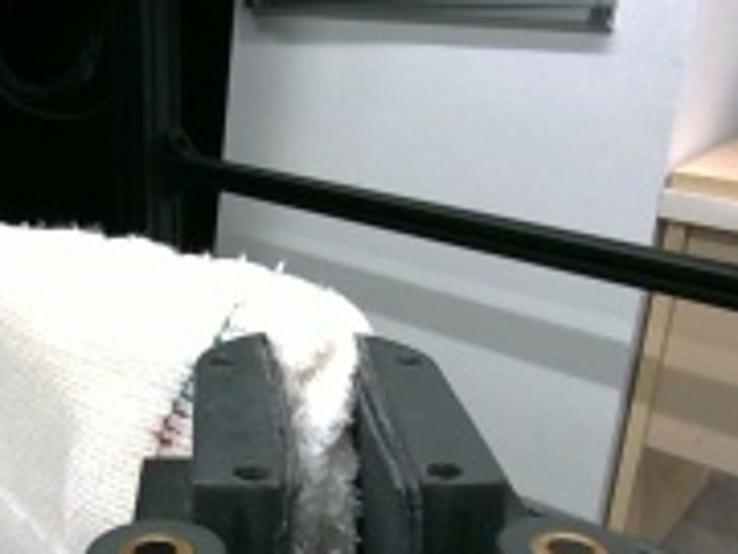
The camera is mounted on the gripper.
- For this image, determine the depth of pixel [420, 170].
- About 1451 millimetres from the camera.
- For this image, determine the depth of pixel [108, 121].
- About 1478 millimetres from the camera.
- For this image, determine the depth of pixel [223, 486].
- About 74 millimetres from the camera.
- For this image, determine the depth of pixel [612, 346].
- About 1361 millimetres from the camera.
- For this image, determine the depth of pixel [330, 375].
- About 107 millimetres from the camera.
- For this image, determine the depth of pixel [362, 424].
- About 93 millimetres from the camera.
